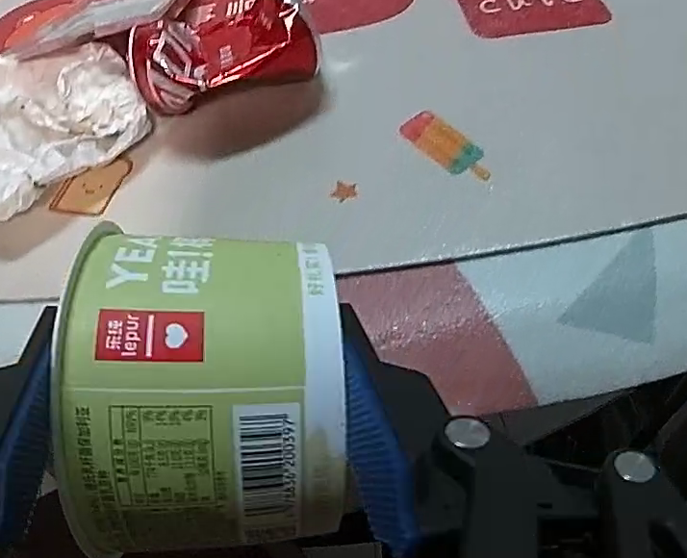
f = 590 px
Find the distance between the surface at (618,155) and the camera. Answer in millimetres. 253 mm
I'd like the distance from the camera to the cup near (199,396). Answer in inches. 4.0 in
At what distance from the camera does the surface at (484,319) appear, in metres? 0.225 m
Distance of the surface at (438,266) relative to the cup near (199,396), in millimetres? 153 mm
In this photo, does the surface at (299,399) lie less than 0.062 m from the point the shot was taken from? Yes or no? no
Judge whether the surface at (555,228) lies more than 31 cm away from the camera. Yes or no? no
